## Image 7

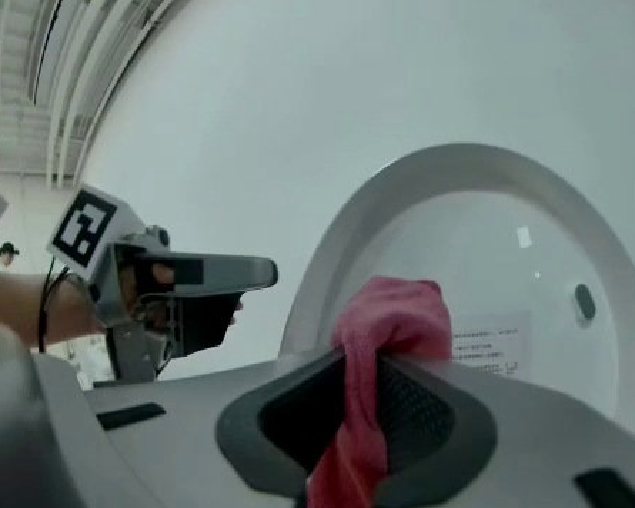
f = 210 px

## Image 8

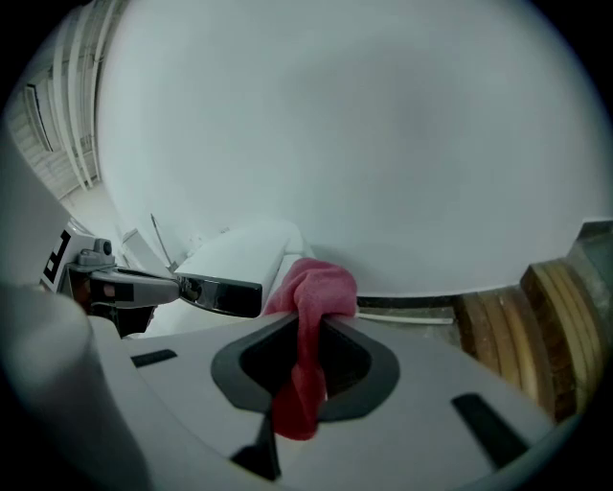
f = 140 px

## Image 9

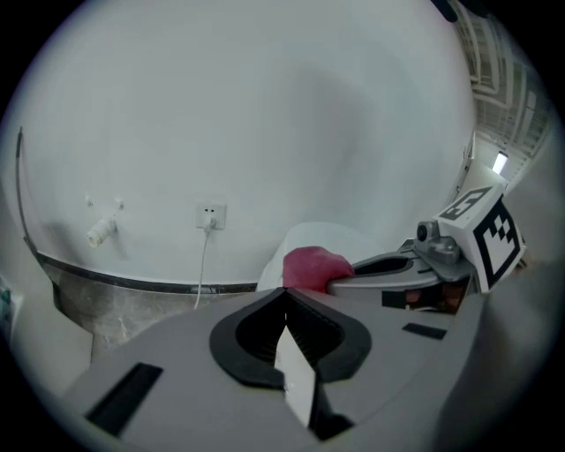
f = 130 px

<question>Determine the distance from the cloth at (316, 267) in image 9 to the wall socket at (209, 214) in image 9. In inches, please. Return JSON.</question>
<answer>{"result_in": 12.6}</answer>
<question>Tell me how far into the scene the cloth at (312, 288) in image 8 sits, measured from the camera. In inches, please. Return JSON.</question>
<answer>{"result_in": 4.1}</answer>
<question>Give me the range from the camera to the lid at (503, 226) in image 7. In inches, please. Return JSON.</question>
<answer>{"result_in": 6.5}</answer>
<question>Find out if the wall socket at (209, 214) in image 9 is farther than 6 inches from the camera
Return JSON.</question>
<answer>{"result": true}</answer>
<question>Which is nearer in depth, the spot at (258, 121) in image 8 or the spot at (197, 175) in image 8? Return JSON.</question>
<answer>{"result": "spot at (258, 121) in image 8"}</answer>
